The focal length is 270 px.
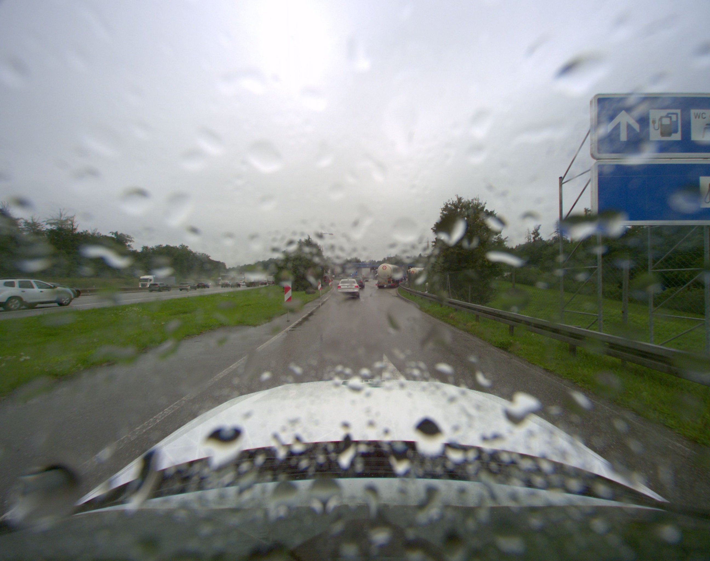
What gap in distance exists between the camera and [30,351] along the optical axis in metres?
6.08

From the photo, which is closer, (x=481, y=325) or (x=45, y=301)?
(x=481, y=325)

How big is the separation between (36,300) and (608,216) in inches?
925

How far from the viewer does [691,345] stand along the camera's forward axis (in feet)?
80.1

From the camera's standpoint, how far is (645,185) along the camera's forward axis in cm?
521

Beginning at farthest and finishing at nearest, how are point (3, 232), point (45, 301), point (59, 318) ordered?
1. point (3, 232)
2. point (45, 301)
3. point (59, 318)

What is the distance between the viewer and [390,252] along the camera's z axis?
115 ft

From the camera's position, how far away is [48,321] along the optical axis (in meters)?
8.96

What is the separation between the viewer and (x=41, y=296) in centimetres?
1409

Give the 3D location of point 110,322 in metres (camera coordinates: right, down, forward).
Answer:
(-9.42, 1.62, 10.02)

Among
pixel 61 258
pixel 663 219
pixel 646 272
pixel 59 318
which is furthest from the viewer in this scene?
pixel 61 258

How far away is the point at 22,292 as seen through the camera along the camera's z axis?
13223 millimetres

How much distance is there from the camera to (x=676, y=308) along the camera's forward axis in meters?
36.7

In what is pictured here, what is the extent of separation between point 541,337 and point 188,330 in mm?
9246

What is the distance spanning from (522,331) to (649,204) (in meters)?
3.58

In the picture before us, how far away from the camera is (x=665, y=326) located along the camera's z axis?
29.2 m

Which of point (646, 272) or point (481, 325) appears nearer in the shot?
point (481, 325)

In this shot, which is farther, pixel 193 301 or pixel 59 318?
pixel 193 301

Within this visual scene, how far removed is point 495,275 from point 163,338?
2512 cm

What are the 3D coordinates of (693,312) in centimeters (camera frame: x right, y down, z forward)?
(4355, 431, 3467)

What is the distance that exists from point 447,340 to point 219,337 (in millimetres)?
6041

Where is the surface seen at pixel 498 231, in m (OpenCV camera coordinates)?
(12.33, -4.15, 23.58)

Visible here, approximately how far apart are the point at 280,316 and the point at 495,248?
20905 mm
